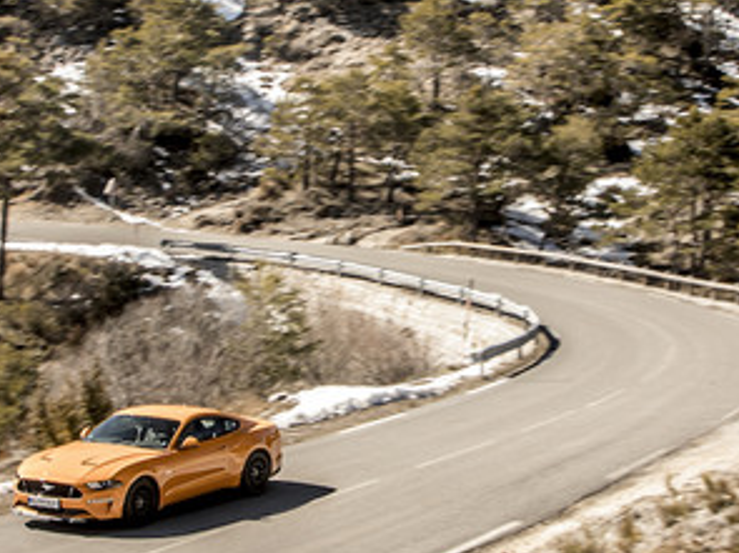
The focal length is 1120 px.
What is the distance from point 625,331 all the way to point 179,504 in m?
23.2

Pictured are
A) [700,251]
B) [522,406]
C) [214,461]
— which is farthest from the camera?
[700,251]

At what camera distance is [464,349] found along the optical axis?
35.9 meters

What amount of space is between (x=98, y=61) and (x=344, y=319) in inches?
1394

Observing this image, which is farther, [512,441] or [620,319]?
[620,319]

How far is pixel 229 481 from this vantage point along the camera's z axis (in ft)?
51.1

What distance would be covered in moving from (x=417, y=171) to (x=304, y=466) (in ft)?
157

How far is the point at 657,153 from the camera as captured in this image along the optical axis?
5731 centimetres

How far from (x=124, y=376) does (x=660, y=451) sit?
54.6 ft

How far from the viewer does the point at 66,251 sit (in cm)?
4970

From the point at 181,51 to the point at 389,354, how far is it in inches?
1473

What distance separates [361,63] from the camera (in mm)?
78517

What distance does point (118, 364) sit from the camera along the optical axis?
3376 centimetres

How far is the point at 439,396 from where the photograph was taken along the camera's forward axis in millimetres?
25232

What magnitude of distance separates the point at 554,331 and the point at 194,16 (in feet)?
147

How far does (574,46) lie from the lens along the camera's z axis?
72502mm

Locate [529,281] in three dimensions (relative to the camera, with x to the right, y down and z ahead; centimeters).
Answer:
(630, 17, 4754)

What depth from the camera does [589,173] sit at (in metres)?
65.8

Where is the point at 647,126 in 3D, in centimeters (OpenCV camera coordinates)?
(1716, -960, 7494)

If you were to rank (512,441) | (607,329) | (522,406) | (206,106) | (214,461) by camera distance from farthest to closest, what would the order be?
(206,106) > (607,329) > (522,406) > (512,441) > (214,461)

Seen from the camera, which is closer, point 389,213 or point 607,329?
point 607,329

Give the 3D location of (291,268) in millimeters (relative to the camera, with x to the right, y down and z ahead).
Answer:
(-3341, -323, 47195)

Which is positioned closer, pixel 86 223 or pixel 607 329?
pixel 607 329
